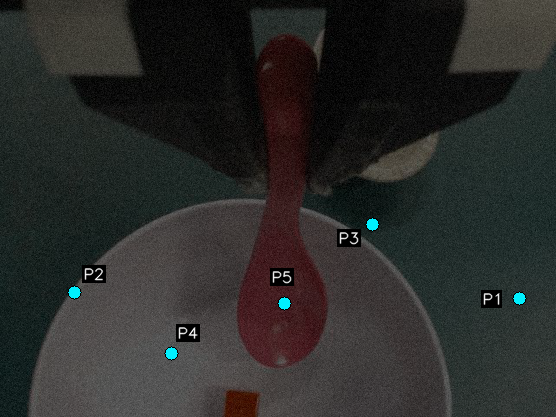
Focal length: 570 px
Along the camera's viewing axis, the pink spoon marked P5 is 16.9 centimeters out.
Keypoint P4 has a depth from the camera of 25.6 centimeters.
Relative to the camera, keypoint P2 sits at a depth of 20.6 centimeters.
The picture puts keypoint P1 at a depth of 29.4 centimeters.
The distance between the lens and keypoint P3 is 29.5 centimeters.
